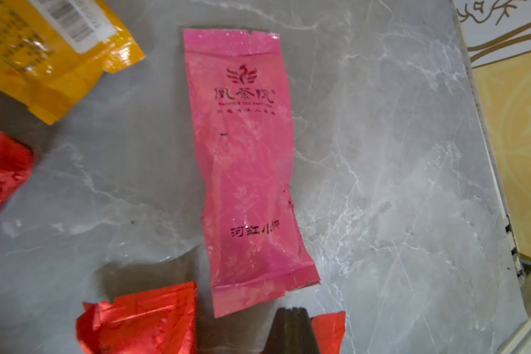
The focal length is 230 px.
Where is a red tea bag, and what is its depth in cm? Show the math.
Position in the image: (262, 264)
Edge pixels: (230, 29), (267, 301)
Size in the image = sqrt((267 - 230)^2 + (301 - 29)^2) = 275 px
Real size ≈ 13.4 cm
Distance from the camera = focal length * real size / size in the image = 230 * 13.4 / 275 = 11.2 cm
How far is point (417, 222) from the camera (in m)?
0.201
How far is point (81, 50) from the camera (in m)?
0.102
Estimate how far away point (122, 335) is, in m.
0.112
